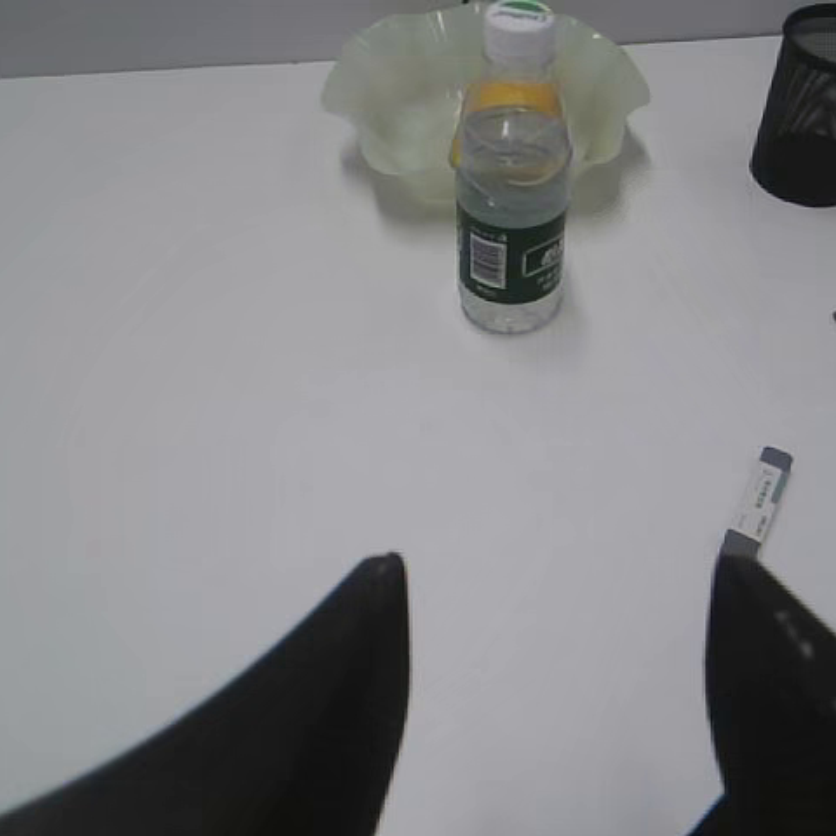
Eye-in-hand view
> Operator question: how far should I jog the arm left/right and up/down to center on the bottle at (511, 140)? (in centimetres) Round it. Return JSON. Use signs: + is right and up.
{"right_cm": -2, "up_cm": 4}
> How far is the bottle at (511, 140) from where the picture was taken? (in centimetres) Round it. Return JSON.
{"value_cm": 40}
